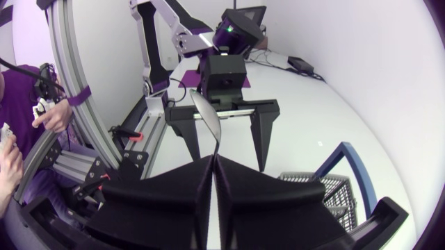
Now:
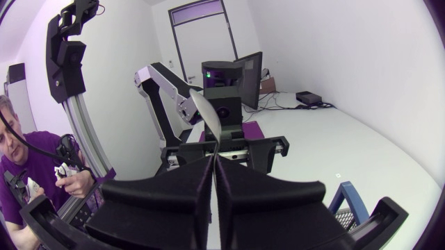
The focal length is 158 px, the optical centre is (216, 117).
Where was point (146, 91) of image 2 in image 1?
[140, 13]
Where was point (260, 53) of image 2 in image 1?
[263, 8]
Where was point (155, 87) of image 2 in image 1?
[151, 10]
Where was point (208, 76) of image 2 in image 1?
moved
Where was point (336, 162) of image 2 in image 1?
[320, 131]
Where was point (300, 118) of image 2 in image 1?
[290, 81]
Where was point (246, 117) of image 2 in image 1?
hidden
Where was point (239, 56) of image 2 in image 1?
[237, 9]
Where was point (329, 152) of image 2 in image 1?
[314, 119]
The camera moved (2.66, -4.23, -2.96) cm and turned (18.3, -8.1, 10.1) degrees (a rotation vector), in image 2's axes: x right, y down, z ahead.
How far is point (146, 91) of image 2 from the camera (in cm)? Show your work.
Match in image 1: (140, 13)
Lens distortion: too large to triangulate
Estimated depth ≈ 46.3 cm
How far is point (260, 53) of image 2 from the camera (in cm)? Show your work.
Match in image 1: (263, 8)
Lens distortion: too large to triangulate
Estimated depth ≈ 92.0 cm
